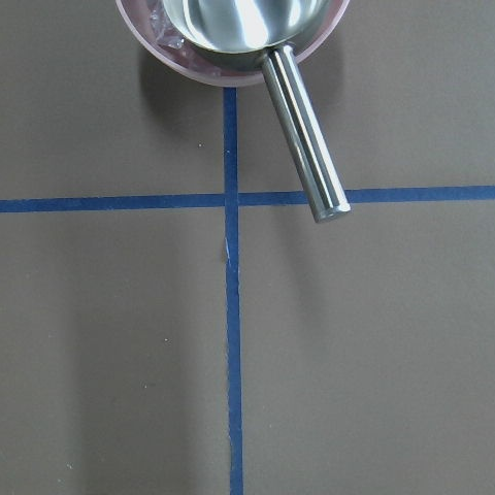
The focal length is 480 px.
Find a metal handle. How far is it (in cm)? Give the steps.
Position in the image: (303, 134)
Edge pixels: (273, 49), (334, 217)
Apparent size = √((334 − 273)² + (217 − 49)²) = 179 px
Physical size ≈ 9.6 cm
Distance = focal length × physical size ÷ apparent size = 480 × 9.6 ÷ 179 = 25.7 cm
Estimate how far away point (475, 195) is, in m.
0.342
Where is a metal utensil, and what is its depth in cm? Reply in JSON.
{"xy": [241, 35], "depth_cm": 26.7}
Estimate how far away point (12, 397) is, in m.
0.367
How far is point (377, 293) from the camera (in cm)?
34.7
